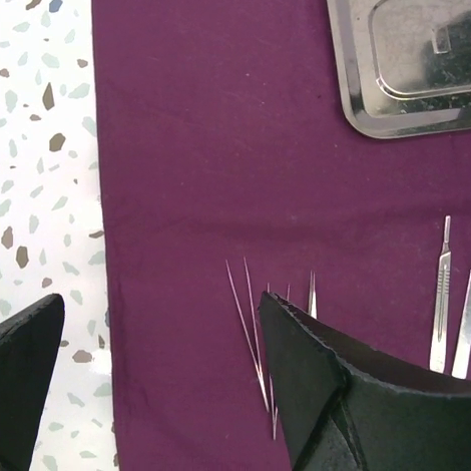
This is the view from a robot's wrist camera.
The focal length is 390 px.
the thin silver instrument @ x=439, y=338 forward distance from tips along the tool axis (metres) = 0.07
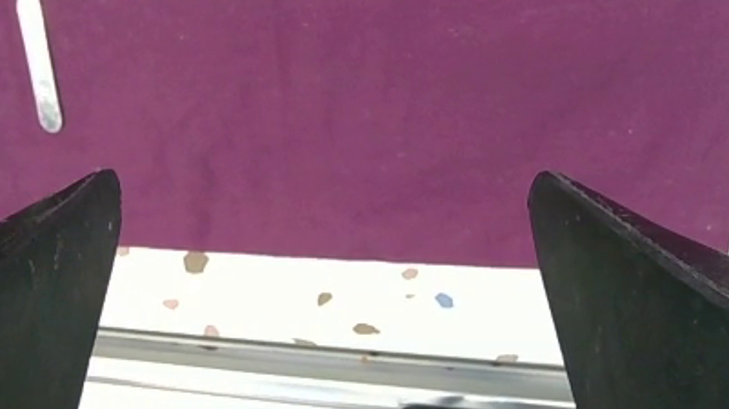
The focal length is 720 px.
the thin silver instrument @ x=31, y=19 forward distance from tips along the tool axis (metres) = 0.14
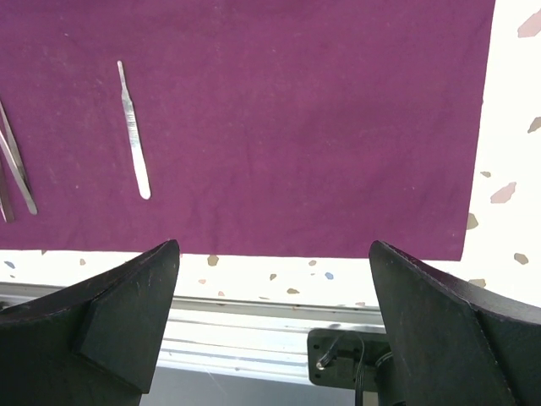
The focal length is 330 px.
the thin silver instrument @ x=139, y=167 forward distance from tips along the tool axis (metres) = 0.15
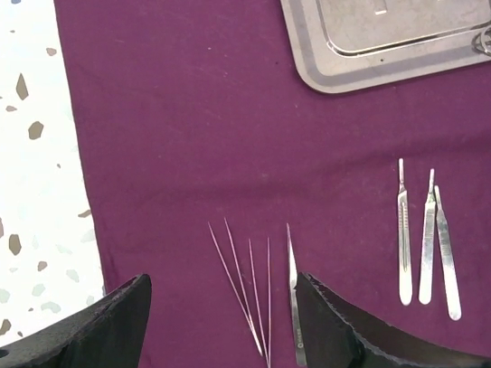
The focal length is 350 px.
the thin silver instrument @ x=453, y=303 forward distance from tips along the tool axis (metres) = 0.08
